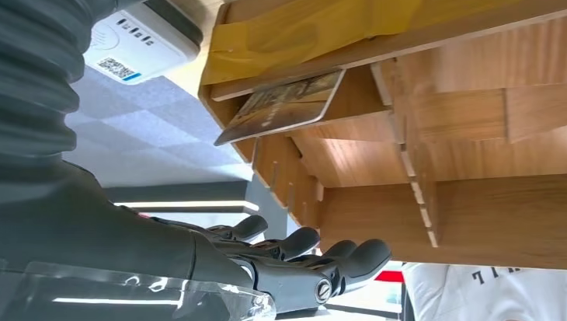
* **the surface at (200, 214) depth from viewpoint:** 98 inches
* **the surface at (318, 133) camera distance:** 9 inches
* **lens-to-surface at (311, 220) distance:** 11 inches
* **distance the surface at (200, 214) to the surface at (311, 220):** 91 inches
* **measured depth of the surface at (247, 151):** 9 inches
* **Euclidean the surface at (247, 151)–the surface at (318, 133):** 2 inches
